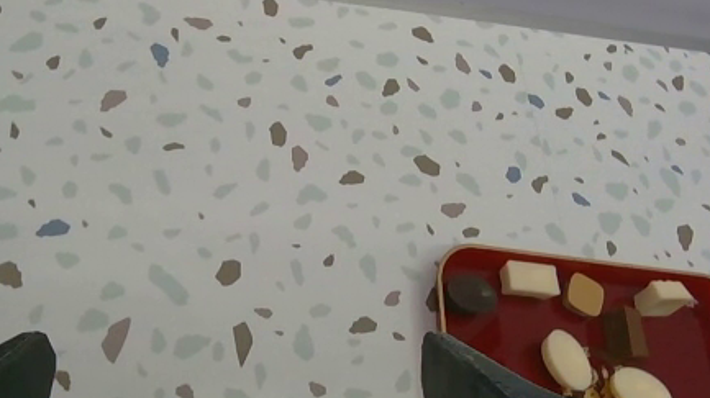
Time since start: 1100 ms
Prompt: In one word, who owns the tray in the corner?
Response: Unknown

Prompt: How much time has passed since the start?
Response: 1100 ms

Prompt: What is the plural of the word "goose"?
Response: Geese

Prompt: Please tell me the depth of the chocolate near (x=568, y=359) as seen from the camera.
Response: 0.405 m

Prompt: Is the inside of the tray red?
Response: Yes, it's red.

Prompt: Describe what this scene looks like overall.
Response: A pale surface with a speckled, terrazzo-like pattern fills most of the view. At the lower right is a tray holding several small cream, tan and dark brown pieces. Dark gripper tips show along the bottom edge.

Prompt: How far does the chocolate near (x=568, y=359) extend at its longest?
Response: 0.040 m

